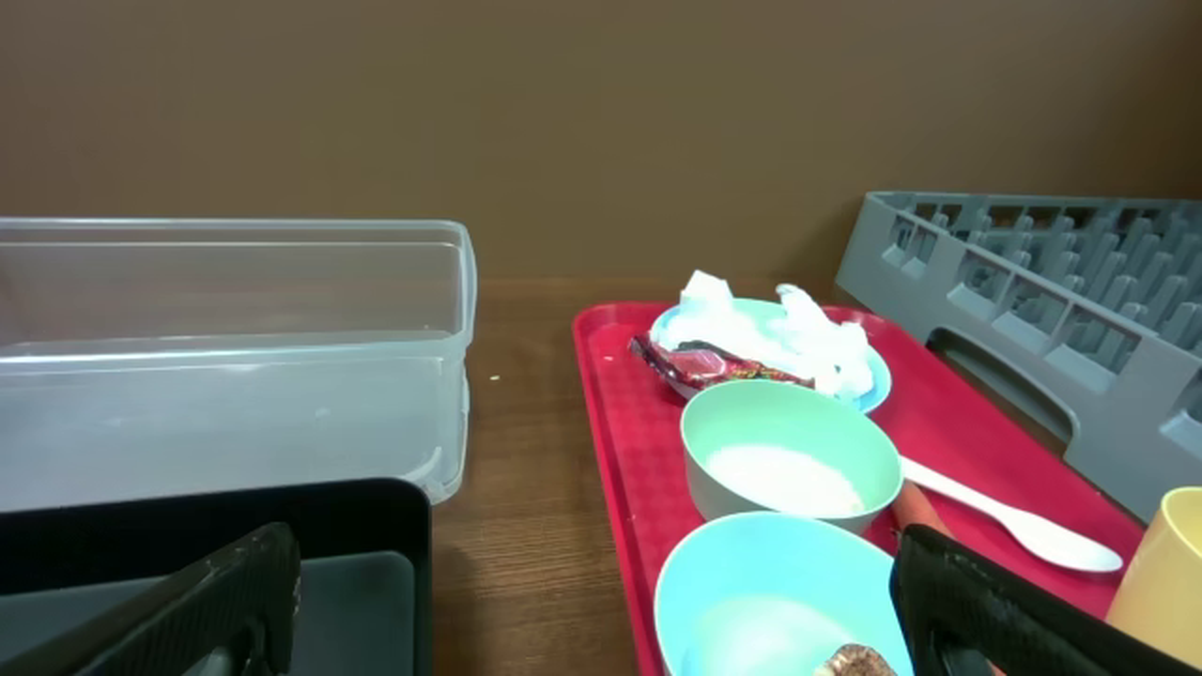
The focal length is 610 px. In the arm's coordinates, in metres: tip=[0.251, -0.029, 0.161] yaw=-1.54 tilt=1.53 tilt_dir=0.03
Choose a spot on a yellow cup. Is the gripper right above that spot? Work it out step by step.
Yellow cup: pixel (1154, 613)
Spot straight below the gripper: below the image
Gap right in the image: about 0.239 m
Gap up in the image: about 0.100 m
Image right, in the arm's axes = (cos(yaw), sin(yaw)) = (cos(-1.54), sin(-1.54)) = (0.031, -1.000)
Image up, in the arm's axes = (-sin(yaw), cos(yaw)) = (1.000, 0.031)
Move = gap right * image right + gap up * image up = 0.239 * (0.031, -1.000) + 0.100 * (1.000, 0.031) = (0.107, -0.236) m
Goal = tip + move = (0.251, -0.029) + (0.107, -0.236) = (0.358, -0.265) m
Length of the move = sqrt(0.107^2 + (-0.236)^2) = 0.259 m
Lined up (within 0.02 m)? 0.259 >= 0.02, so no
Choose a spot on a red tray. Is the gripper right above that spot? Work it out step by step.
Red tray: pixel (949, 430)
Spot straight below the gripper: below the image
Gap right in the image: about 0.265 m
Gap up in the image: about 0.288 m
Image right, in the arm's axes = (cos(yaw), sin(yaw)) = (cos(-1.54), sin(-1.54)) = (0.031, -1.000)
Image up, in the arm's axes = (-sin(yaw), cos(yaw)) = (1.000, 0.031)
Move = gap right * image right + gap up * image up = 0.265 * (0.031, -1.000) + 0.288 * (1.000, 0.031) = (0.296, -0.256) m
Goal = tip + move = (0.251, -0.029) + (0.296, -0.256) = (0.547, -0.285) m
Length of the move = sqrt(0.296^2 + (-0.256)^2) = 0.391 m
Lined up (within 0.02 m)? 0.391 >= 0.02, so no
